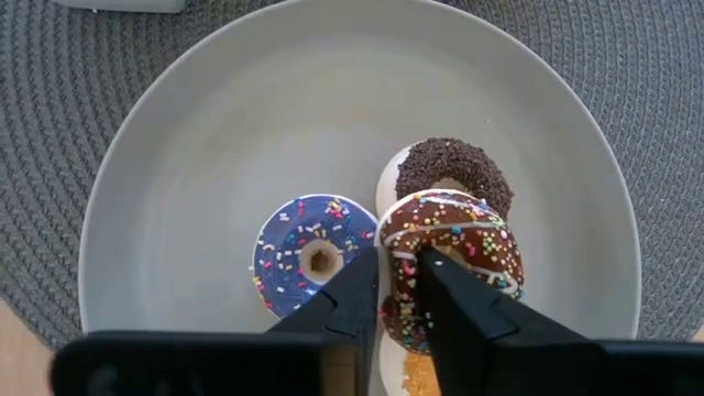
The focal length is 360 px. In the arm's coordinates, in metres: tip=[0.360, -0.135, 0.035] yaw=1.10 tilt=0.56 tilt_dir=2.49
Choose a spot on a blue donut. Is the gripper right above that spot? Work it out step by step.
Blue donut: pixel (284, 259)
Where the gripper would land: (388, 264)
Error right in the image: about -0.033 m
Error up in the image: about 0.002 m
Image right, in the arm's axes = (cos(yaw), sin(yaw)) = (cos(1.10), sin(1.10)) = (0.454, 0.891)
Image up, in the arm's axes = (-sin(yaw), cos(yaw)) = (-0.891, 0.454)
Move = error right * image right + error up * image up = -0.033 * (0.454, 0.891) + 0.002 * (-0.891, 0.454) = (-0.017, -0.028) m
Goal = tip + move = (0.360, -0.135) + (-0.017, -0.028) = (0.343, -0.163) m
Distance to move = sqrt((-0.017)^2 + (-0.028)^2) = 0.033 m
Lined up (within 0.02 m)? 0.033 >= 0.02, so no
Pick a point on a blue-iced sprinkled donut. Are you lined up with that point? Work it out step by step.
Blue-iced sprinkled donut: pixel (310, 252)
Where the gripper would land: (388, 264)
Error right in the image: about -0.024 m
Error up in the image: about 0.005 m
Image right, in the arm's axes = (cos(yaw), sin(yaw)) = (cos(1.10), sin(1.10)) = (0.454, 0.891)
Image up, in the arm's axes = (-sin(yaw), cos(yaw)) = (-0.891, 0.454)
Move = error right * image right + error up * image up = -0.024 * (0.454, 0.891) + 0.005 * (-0.891, 0.454) = (-0.015, -0.019) m
Goal = tip + move = (0.360, -0.135) + (-0.015, -0.019) = (0.345, -0.154) m
Distance to move = sqrt((-0.015)^2 + (-0.019)^2) = 0.024 m
Lined up (within 0.02 m)? 0.024 >= 0.02, so no
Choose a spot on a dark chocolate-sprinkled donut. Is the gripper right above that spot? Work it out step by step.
Dark chocolate-sprinkled donut: pixel (453, 173)
Where the gripper would land: (388, 264)
Error right in the image: about 0.026 m
Error up in the image: about 0.032 m
Image right, in the arm's axes = (cos(yaw), sin(yaw)) = (cos(1.10), sin(1.10)) = (0.454, 0.891)
Image up, in the arm's axes = (-sin(yaw), cos(yaw)) = (-0.891, 0.454)
Move = error right * image right + error up * image up = 0.026 * (0.454, 0.891) + 0.032 * (-0.891, 0.454) = (-0.017, 0.038) m
Goal = tip + move = (0.360, -0.135) + (-0.017, 0.038) = (0.343, -0.097) m
Distance to move = sqrt((-0.017)^2 + 0.038^2) = 0.042 m
Lined up (within 0.02 m)? 0.042 >= 0.02, so no
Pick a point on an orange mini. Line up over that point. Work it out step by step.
Orange mini: pixel (418, 377)
Where the gripper would land: (388, 264)
Error right in the image: about 0.011 m
Error up in the image: about -0.034 m
Image right, in the arm's axes = (cos(yaw), sin(yaw)) = (cos(1.10), sin(1.10)) = (0.454, 0.891)
Image up, in the arm's axes = (-sin(yaw), cos(yaw)) = (-0.891, 0.454)
Move = error right * image right + error up * image up = 0.011 * (0.454, 0.891) + (-0.034) * (-0.891, 0.454) = (0.035, -0.006) m
Goal = tip + move = (0.360, -0.135) + (0.035, -0.006) = (0.395, -0.141) m
Distance to move = sqrt(0.035^2 + (-0.006)^2) = 0.036 m
Lined up already (within 0.02 m)? 0.036 >= 0.02, so no
